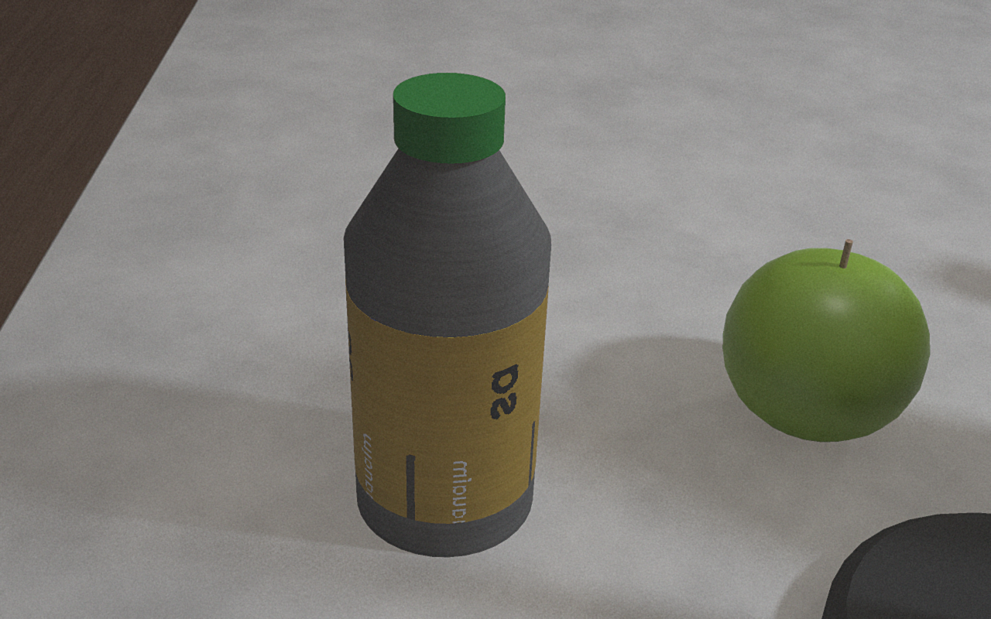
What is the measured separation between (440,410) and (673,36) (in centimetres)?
50.3

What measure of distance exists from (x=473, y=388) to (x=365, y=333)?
0.034m

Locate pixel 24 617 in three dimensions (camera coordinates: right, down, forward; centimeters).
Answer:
(-13.9, 9.1, 32.2)

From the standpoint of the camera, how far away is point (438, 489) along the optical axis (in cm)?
33.1

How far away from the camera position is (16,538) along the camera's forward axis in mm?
348

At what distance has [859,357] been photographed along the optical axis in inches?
14.14

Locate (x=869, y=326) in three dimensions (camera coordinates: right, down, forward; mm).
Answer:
(123, 6, 360)

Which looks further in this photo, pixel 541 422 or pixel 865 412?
pixel 541 422

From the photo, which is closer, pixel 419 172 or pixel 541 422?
pixel 419 172

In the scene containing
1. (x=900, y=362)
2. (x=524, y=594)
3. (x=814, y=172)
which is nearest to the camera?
(x=524, y=594)

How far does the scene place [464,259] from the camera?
291mm

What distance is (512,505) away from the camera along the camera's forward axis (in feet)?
1.142

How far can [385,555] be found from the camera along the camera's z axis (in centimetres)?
34.7

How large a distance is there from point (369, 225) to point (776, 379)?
0.506 ft

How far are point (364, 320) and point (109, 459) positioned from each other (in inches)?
5.09

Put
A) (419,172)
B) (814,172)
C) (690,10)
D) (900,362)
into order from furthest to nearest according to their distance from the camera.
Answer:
1. (690,10)
2. (814,172)
3. (900,362)
4. (419,172)

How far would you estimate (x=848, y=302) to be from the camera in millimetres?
363

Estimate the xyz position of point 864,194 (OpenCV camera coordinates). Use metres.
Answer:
(0.190, -0.059, 0.563)

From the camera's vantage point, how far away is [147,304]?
1.505 ft

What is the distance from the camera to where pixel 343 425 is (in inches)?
15.70

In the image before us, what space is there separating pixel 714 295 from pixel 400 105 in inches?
9.23

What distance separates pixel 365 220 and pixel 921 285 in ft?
0.973

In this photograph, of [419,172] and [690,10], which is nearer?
[419,172]
